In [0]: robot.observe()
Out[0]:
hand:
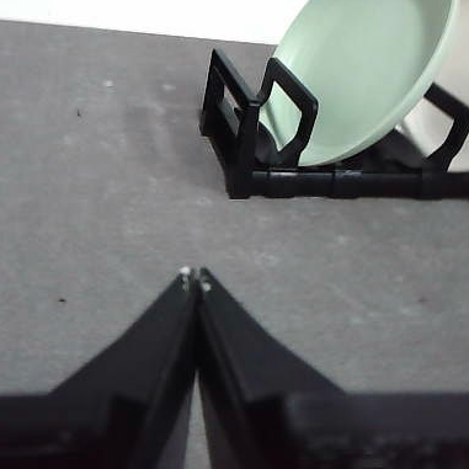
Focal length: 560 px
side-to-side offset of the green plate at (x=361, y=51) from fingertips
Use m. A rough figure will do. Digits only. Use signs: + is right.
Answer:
0.14
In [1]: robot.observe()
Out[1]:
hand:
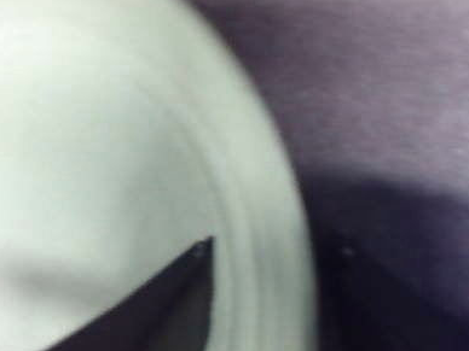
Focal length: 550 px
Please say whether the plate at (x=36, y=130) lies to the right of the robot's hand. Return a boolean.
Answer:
False
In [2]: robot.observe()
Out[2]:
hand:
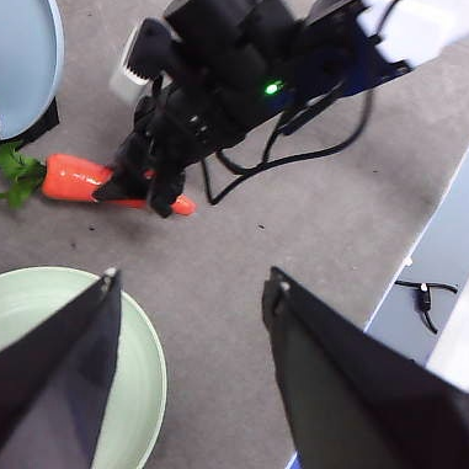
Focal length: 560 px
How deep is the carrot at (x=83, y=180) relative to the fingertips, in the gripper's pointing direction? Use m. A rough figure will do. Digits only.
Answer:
0.39
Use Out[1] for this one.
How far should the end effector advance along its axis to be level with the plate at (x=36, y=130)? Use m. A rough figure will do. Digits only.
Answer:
0.04
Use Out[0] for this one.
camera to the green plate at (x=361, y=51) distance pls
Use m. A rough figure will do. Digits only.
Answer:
0.47
